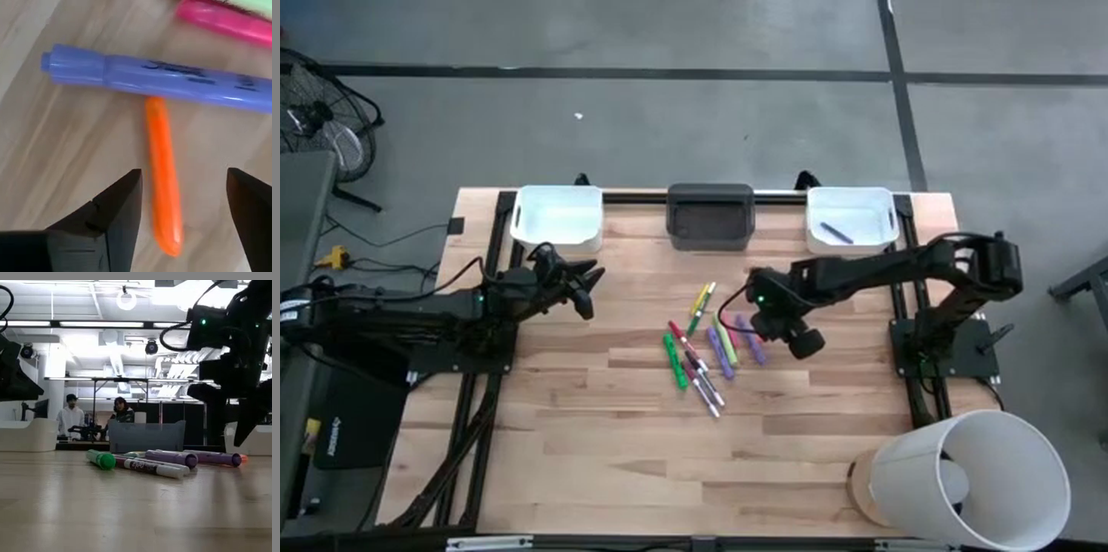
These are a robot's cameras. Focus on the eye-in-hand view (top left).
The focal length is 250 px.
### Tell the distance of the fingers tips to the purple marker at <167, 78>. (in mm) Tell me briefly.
The purple marker at <167, 78> sits 47 millimeters from the gripper's fingertips.

